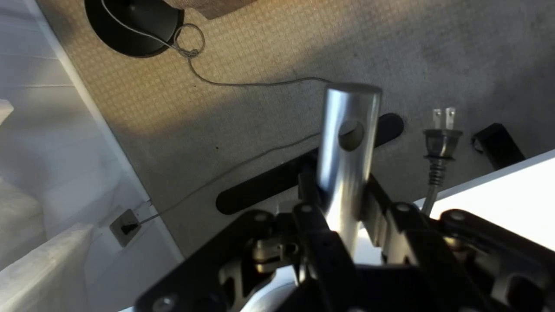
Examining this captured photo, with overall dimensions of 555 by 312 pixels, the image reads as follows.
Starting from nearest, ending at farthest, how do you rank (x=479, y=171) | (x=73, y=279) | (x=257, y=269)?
(x=257, y=269) < (x=73, y=279) < (x=479, y=171)

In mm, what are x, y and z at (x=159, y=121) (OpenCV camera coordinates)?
(-383, -117, 1016)

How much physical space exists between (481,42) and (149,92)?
1.008 meters

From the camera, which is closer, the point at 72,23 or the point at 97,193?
the point at 97,193

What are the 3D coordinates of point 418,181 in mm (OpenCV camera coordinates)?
(449, 77, 1028)

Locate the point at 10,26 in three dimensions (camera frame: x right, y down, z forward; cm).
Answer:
(-71.2, -35.0, 84.4)

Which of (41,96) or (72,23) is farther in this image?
(72,23)

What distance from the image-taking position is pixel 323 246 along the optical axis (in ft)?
0.316

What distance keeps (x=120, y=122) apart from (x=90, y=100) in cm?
10.9

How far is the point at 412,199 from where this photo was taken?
1.041 metres

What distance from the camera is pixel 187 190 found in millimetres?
1062

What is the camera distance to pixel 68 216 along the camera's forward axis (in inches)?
29.71

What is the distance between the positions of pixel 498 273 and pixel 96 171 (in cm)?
99.4

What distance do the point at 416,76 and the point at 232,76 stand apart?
0.558 m

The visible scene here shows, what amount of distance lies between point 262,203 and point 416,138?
0.533m

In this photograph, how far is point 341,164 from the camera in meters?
0.141

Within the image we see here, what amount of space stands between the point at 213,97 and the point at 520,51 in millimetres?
920

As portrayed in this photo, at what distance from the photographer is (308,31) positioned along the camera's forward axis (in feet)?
3.091

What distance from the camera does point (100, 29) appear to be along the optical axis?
0.932 m

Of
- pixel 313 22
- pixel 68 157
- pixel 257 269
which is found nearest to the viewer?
pixel 257 269

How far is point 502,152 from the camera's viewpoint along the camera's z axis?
93.2 centimetres

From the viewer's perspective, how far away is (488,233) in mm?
109

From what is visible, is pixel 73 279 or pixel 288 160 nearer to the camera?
pixel 73 279
